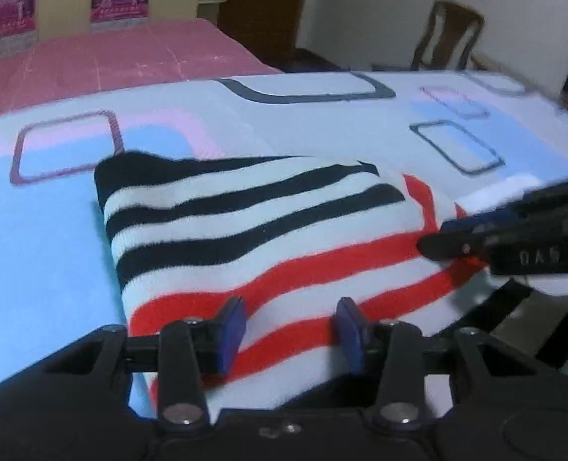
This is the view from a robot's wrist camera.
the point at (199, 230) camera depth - 0.190 m
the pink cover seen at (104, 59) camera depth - 1.103 m
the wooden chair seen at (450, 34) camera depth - 1.902 m
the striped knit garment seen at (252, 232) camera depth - 0.197 m
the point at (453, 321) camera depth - 0.181 m
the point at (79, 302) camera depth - 0.170 m
